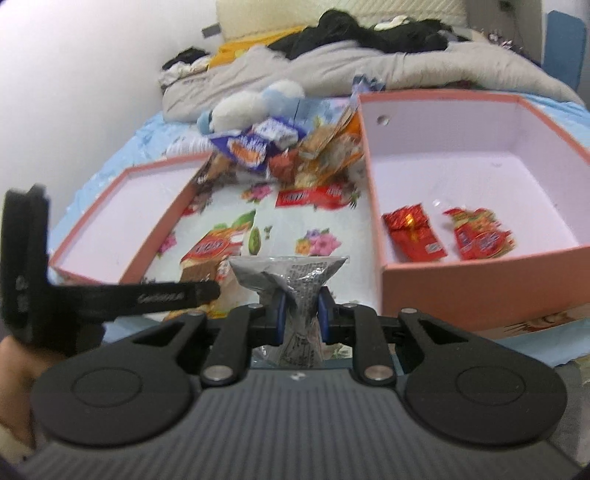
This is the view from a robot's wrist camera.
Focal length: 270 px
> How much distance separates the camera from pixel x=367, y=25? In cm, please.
143.4 cm
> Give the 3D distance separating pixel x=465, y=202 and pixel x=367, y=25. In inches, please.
68.9 in
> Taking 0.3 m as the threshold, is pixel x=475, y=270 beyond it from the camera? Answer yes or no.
no
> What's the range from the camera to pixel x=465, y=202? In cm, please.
33.1 cm
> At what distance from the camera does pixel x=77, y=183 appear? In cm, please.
109.2 cm
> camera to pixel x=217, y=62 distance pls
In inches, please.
60.1 in
